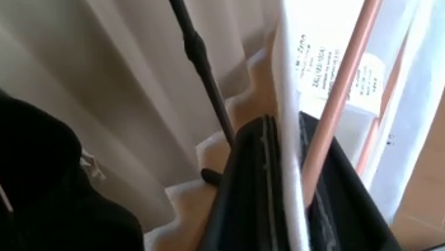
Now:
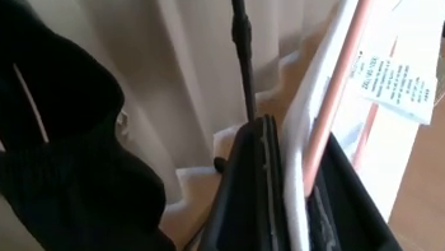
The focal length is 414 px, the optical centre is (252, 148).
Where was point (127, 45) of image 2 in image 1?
[86, 81]
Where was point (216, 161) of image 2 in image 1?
[204, 172]
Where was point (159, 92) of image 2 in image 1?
[130, 119]
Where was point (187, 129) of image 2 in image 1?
[167, 149]
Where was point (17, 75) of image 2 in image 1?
out of view
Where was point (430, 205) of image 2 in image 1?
[421, 176]
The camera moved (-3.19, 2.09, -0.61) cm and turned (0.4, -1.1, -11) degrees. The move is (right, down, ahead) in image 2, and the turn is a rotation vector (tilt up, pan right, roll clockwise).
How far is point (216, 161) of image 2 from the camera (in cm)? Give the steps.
In image 1: (204, 172)
Lens distortion: small
Without the rotation = (204, 172) rotated by (-0.4, 1.1, 11) degrees = (208, 166)
Disparity in x = 208 - 216 = -8 px, too small to triangulate
Depth: about 143.8 cm
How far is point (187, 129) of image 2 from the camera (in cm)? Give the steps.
In image 1: (167, 149)
Lens distortion: small
Without the rotation = (167, 149) rotated by (-0.4, 1.1, 11) degrees = (176, 136)
Disparity in x = 176 - 187 = -11 px
Pixels from centre = 176 - 252 = -76 px
Depth = (focal length * move right - pixels from centre * move ahead) / disparity = (414 * (-3.19) - (-76) * (-0.61)) / (-11) = (-1320.66 - 46.36) / (-11) = -1367.02 / (-11) = 124.3 cm
